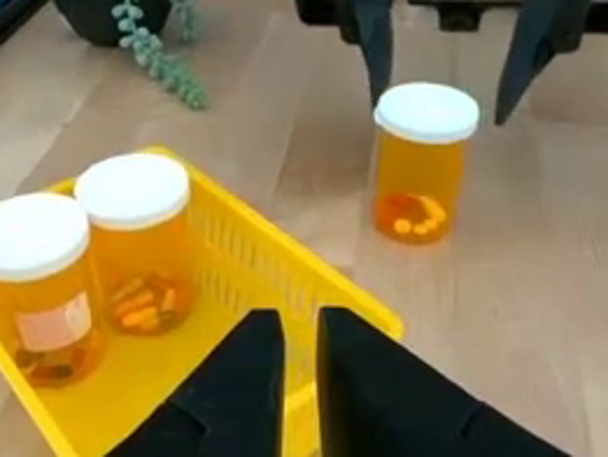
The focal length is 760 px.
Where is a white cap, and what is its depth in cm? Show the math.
Location: (133, 185)
Edge pixels: (75, 192), (187, 192)
Apparent size = 187 - 75 = 112 px
Physical size ≈ 4.4 cm
Distance from the camera = focal length · physical size / apparent size = 760 · 4.4 / 112 = 29.9 cm
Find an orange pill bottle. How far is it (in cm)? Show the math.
Location: (29, 231)
Edge pixels: (21, 197), (46, 384)
Apparent size = √((46 - 21)² + (384 - 197)²) = 189 px
Physical size ≈ 7.3 cm
Distance from the camera = focal length · physical size / apparent size = 760 · 7.3 / 189 = 29.4 cm
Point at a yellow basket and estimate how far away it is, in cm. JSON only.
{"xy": [262, 271], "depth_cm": 30.0}
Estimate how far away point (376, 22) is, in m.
0.389
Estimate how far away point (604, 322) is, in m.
0.320
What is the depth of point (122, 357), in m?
0.314
